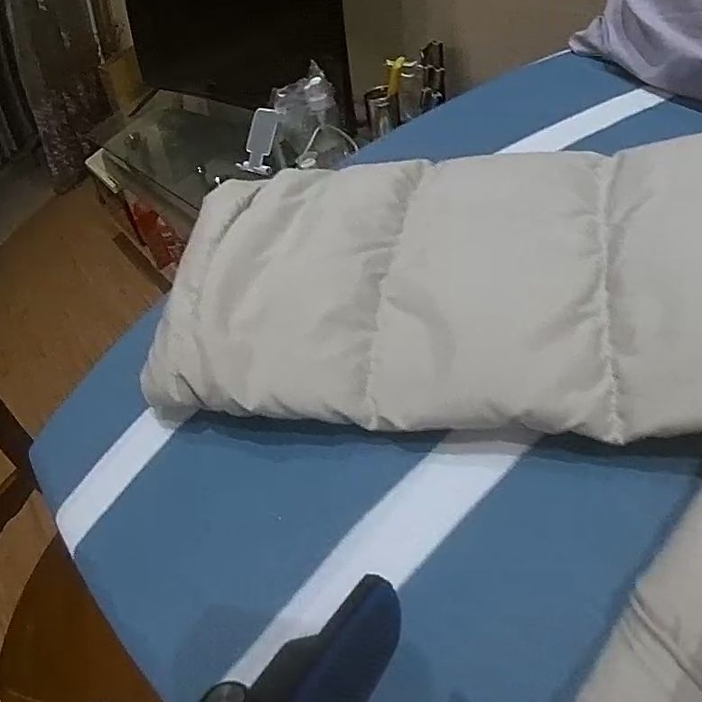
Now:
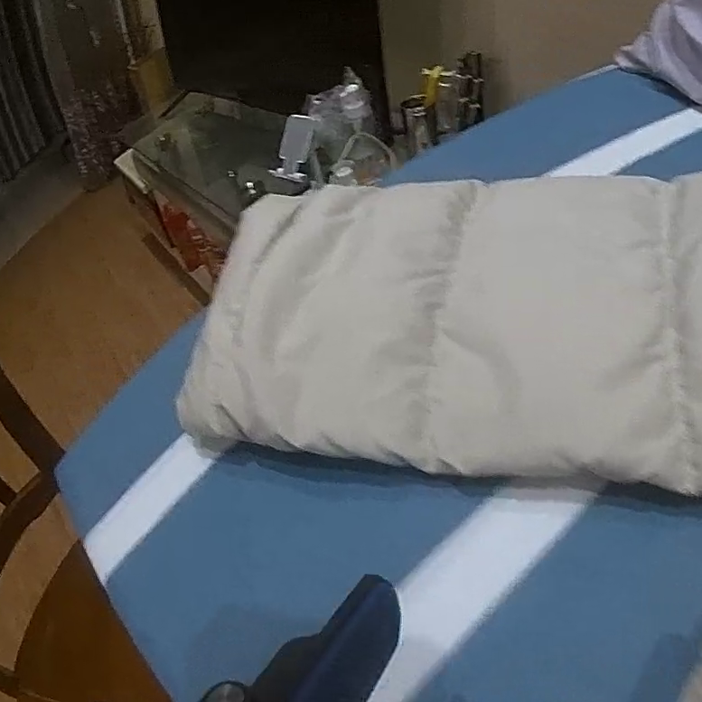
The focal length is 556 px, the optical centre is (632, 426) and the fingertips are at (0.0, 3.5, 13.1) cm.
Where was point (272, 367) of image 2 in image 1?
[227, 337]
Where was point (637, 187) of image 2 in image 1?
[577, 161]
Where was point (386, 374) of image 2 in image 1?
[332, 339]
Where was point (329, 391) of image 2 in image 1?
[279, 357]
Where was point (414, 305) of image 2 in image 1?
[361, 276]
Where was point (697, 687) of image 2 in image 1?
[626, 630]
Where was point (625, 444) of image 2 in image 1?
[554, 396]
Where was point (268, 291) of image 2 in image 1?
[225, 268]
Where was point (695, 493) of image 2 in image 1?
[621, 442]
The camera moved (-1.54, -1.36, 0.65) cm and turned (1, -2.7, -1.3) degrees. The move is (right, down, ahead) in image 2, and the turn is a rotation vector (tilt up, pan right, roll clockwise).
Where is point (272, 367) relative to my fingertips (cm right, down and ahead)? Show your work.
Match in image 1: (227, 337)
Lens distortion: too large to triangulate
Estimated depth ~ 17.9 cm
Right of the camera ~ -13.7 cm
Down from the camera ~ -2.2 cm
Offset = (right, down, depth) - fingertips = (-13.7, -2.2, 17.9) - (0.0, 3.5, 13.1) = (-13.7, -5.7, 4.8) cm
Is that point where the fingertips would close? no
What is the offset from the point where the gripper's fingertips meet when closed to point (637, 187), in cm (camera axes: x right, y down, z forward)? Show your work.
Match in image 1: (577, 161)
Lens distortion: too large to triangulate
Estimated depth ~ 27.5 cm
Right of the camera ~ 0.3 cm
Down from the camera ~ -12.6 cm
Offset = (right, down, depth) - fingertips = (0.3, -12.6, 27.5) - (0.0, 3.5, 13.1) = (0.3, -16.1, 14.4) cm
Is that point where the fingertips would close? no
